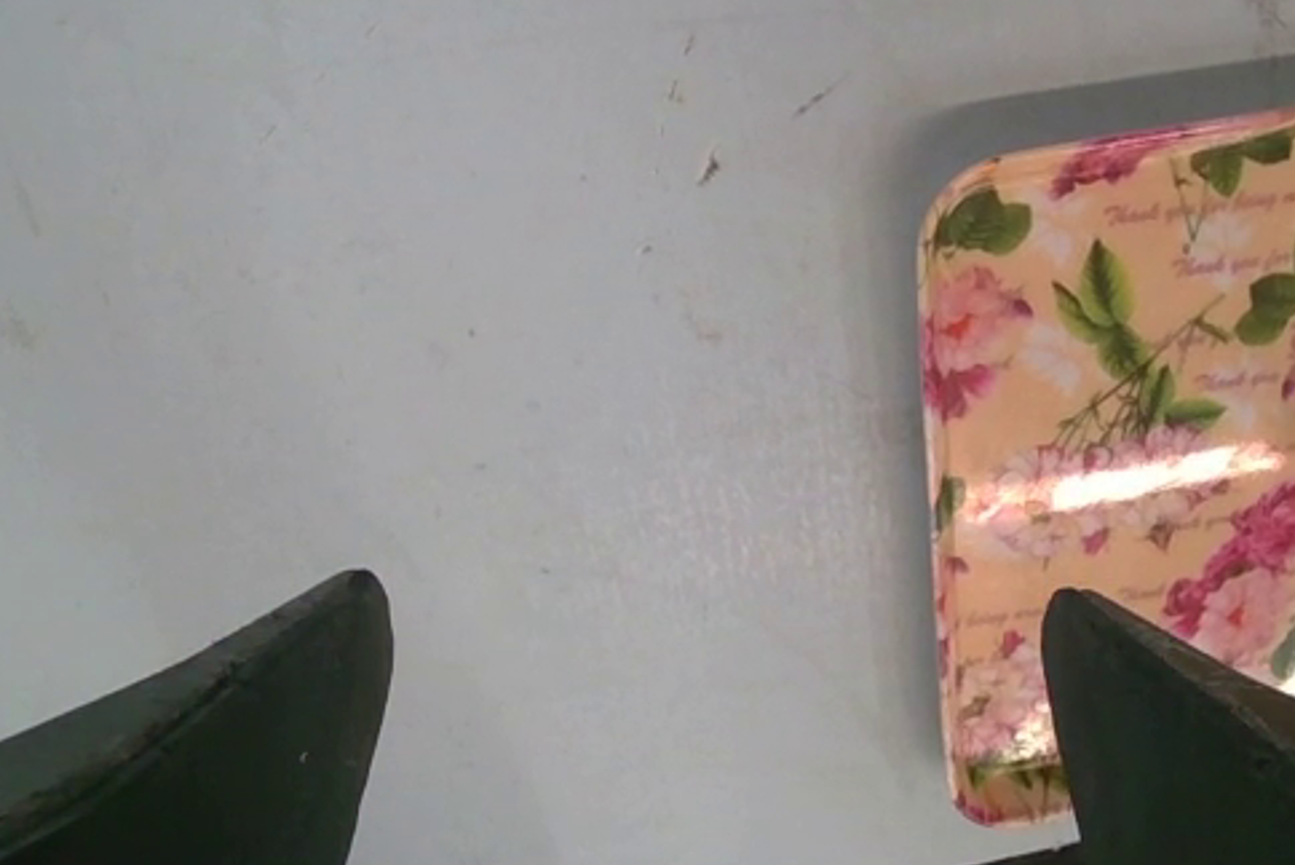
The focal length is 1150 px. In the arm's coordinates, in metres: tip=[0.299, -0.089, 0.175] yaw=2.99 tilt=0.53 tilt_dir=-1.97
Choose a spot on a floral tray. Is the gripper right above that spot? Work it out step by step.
Floral tray: at (1232, 298)
Spot straight below the gripper: (622, 314)
Gap right in the picture ≈ 0.172 m
Gap up in the picture ≈ 0.000 m
Picture right, in the arm's axes = (cos(yaw), sin(yaw)) = (cos(2.99), sin(2.99)) = (-0.989, 0.151)
Picture up, in the arm's axes = (-sin(yaw), cos(yaw)) = (-0.151, -0.989)
Move = gap right · picture right + gap up · picture up = 0.172 · (-0.989, 0.151) + 0.000 · (-0.151, -0.989) = (-0.170, 0.026) m
Goal = tip + move = (0.299, -0.089) + (-0.170, 0.026) = (0.129, -0.063) m
Length of the move = √((-0.170)² + 0.026²) = 0.172 m
Lined up (within 0.02 m)? 0.172 ≥ 0.02, so no
